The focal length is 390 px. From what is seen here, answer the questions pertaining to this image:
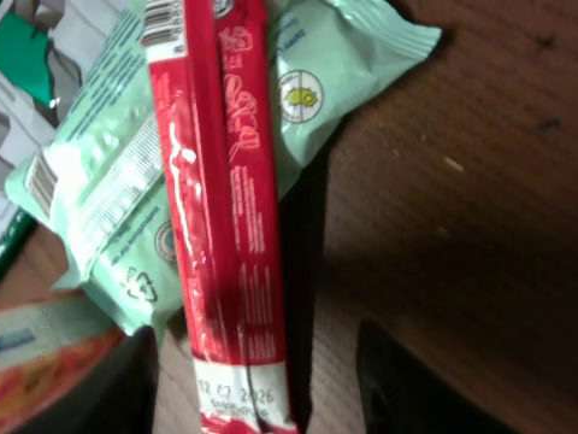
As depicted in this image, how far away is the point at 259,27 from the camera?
92mm

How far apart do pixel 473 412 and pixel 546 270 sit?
0.185ft

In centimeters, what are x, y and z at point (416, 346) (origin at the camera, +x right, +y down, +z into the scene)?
(3.6, 3.7, 11.4)

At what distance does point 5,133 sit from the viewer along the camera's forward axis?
141mm

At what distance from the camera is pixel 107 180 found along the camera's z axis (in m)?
0.11

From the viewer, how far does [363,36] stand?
102mm

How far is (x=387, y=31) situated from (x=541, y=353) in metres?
0.09

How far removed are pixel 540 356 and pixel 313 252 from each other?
6.3 cm

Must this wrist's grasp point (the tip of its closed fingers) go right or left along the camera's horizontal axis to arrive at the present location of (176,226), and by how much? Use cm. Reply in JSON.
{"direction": "left", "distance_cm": 2.1}

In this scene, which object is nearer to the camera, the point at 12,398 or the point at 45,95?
the point at 12,398

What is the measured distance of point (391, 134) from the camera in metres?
0.11

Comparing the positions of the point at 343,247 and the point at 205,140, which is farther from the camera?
the point at 343,247

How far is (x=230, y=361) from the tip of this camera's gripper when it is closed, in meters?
0.02

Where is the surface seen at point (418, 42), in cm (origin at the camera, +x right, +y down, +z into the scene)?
(3.2, -4.3, 10.0)

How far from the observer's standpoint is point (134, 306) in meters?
0.11

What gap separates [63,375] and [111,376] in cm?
6.2

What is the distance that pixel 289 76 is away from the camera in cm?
9.8

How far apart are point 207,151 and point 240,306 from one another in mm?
43

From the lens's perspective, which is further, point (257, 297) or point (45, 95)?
point (45, 95)

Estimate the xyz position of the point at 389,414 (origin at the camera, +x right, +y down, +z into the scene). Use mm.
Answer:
(21, 42, 86)

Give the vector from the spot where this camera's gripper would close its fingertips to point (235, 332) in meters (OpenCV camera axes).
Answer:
(-0.005, -0.003, 0.013)

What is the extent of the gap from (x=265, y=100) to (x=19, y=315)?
0.10 meters

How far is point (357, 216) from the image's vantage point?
0.386ft

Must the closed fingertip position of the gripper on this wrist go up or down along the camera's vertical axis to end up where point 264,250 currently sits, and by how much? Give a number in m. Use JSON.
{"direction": "up", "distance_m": 0.026}

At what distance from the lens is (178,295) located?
0.12 m
